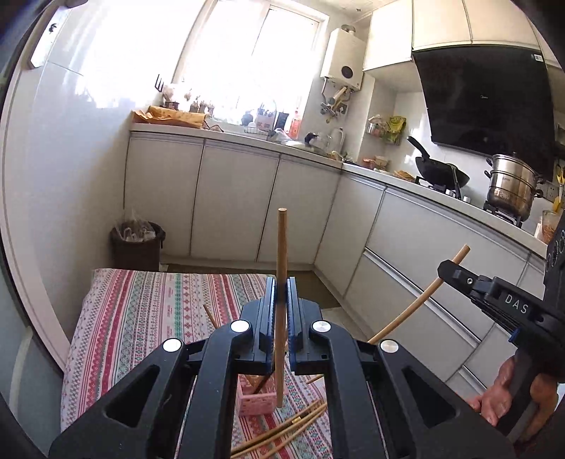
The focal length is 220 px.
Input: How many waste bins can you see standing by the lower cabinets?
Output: There is one waste bin.
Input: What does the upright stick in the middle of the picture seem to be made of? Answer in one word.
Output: Wood
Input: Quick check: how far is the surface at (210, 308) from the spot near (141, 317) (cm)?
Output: Measured in 3D, the distance from the surface at (210, 308) to the spot near (141, 317) is 19 centimeters.
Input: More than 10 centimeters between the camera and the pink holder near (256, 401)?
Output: yep
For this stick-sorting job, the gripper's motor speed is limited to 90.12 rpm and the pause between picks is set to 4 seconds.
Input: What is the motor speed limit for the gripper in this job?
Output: The motor speed limit is 90.12 rpm.
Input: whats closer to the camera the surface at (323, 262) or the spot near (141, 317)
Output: In the depth comparison of the surface at (323, 262) and the spot near (141, 317), the closer one is the spot near (141, 317).
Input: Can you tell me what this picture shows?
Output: It shows a kitchen with pale cabinets, where black grippers hold sticks above a striped cloth with a small pink holder on it.
